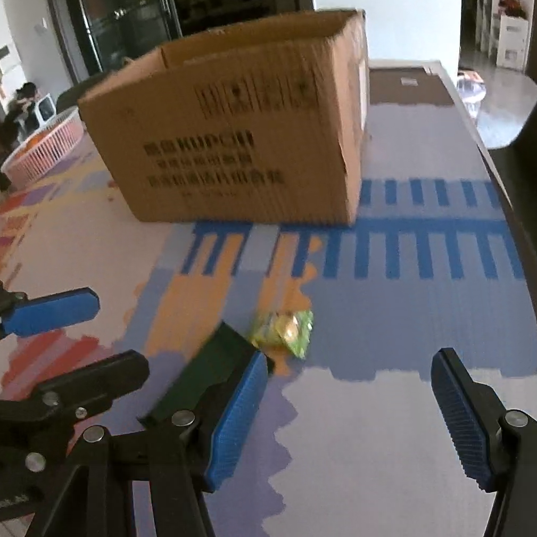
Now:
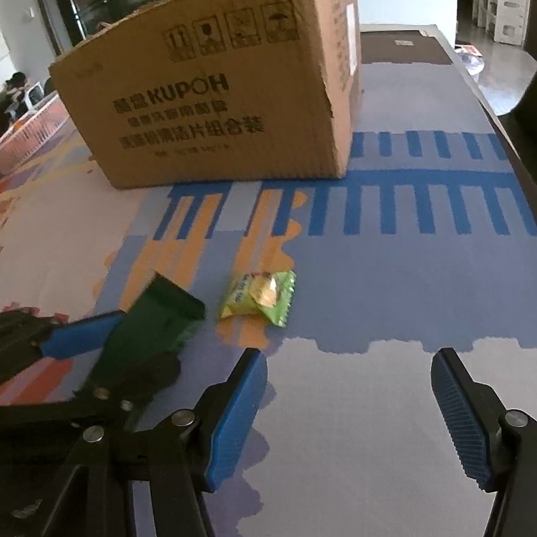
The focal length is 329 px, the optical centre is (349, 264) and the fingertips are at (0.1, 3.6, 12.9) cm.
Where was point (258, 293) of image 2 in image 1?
[282, 329]
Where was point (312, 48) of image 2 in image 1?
[331, 115]
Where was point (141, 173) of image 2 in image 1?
[165, 209]
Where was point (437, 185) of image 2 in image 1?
[436, 233]
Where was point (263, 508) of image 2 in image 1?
[285, 509]
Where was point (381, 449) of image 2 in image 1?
[386, 461]
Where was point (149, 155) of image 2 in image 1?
[175, 194]
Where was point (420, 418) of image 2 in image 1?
[419, 435]
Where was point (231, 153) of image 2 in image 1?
[253, 198]
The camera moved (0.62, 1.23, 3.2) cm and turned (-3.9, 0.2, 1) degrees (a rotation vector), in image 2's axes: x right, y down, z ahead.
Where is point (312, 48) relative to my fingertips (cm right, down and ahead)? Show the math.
In image 1: (331, 115)
Lens distortion: too large to triangulate
Depth by eye ~ 14.5 cm
Right of the camera ~ -1.9 cm
Down from the camera ~ -11.4 cm
From the fingertips = (right, down, depth) - fingertips = (-1.9, -11.4, 14.5) - (0.1, 3.6, 12.9) = (-2.0, -15.0, 1.6) cm
Between the fingers? no
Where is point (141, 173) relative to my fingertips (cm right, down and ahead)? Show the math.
In image 1: (165, 209)
Lens distortion: too large to triangulate
Depth by eye ~ 23.7 cm
Right of the camera ~ -18.0 cm
Down from the camera ~ -7.9 cm
From the fingertips = (right, down, depth) - fingertips = (-18.0, -7.9, 23.7) - (0.1, 3.6, 12.9) = (-18.1, -11.5, 10.8) cm
Between the fingers? no
